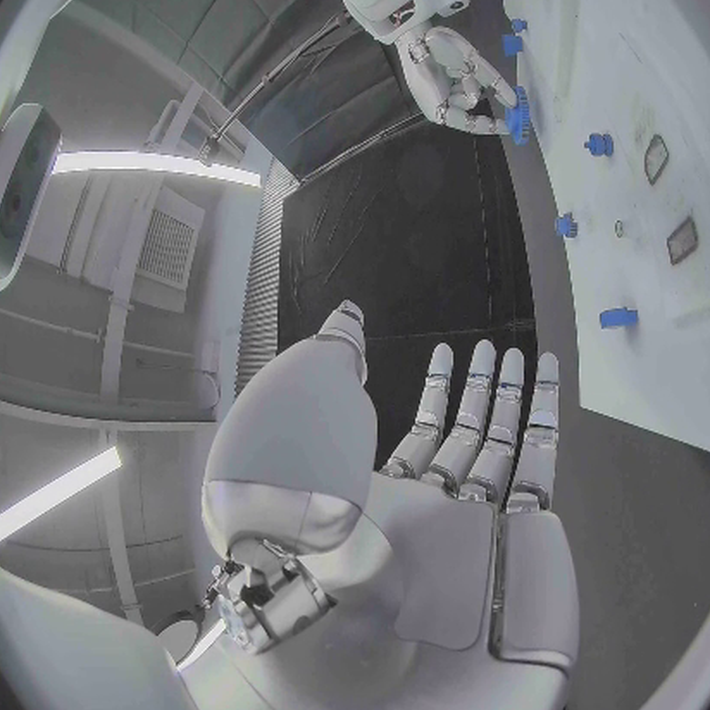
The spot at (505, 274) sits 59.9 cm from the camera.
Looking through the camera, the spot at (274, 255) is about 154.6 cm away.
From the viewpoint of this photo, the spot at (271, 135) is 108.0 cm away.
